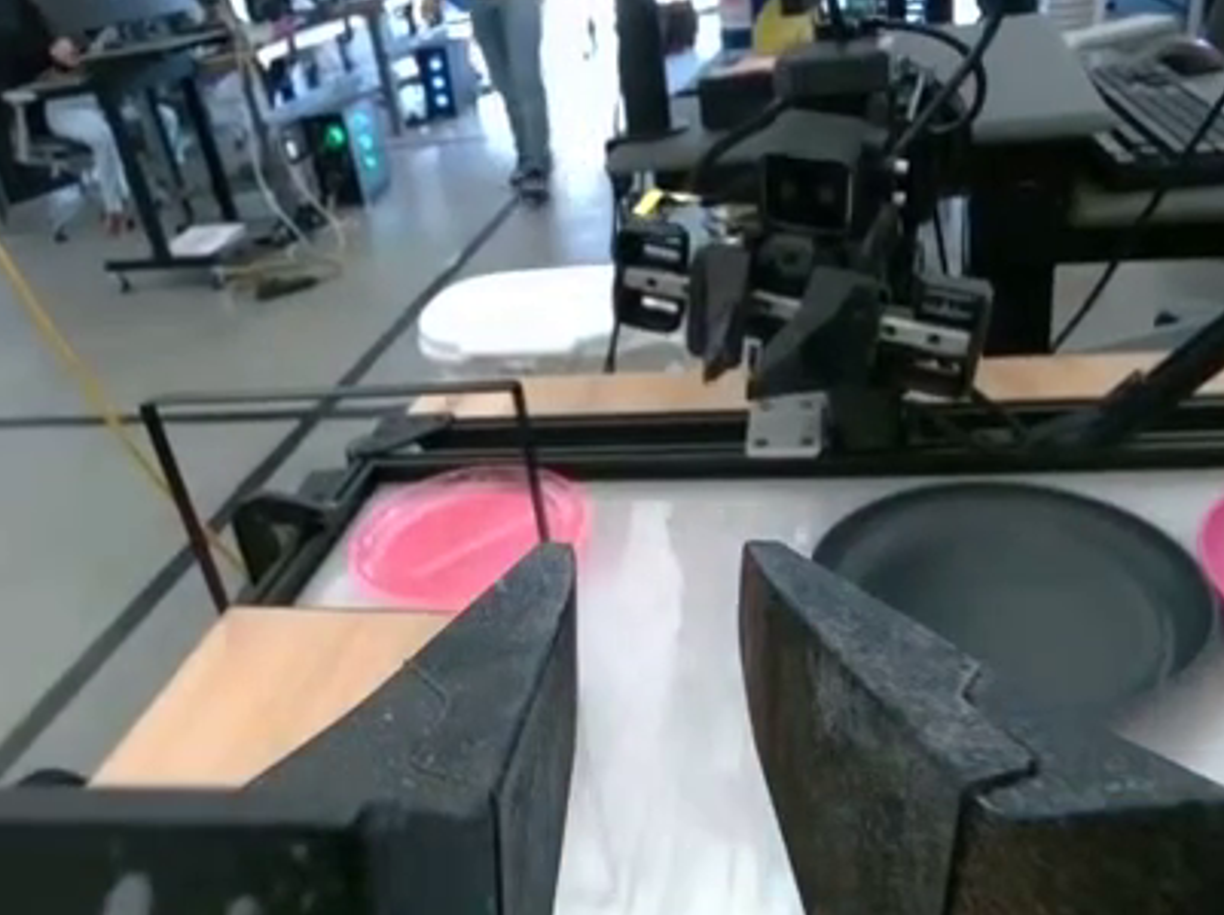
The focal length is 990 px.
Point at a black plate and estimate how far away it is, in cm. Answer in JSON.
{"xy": [1027, 568], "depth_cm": 55.4}
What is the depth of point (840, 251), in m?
0.469
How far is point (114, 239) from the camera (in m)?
4.815
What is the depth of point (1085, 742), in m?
0.062
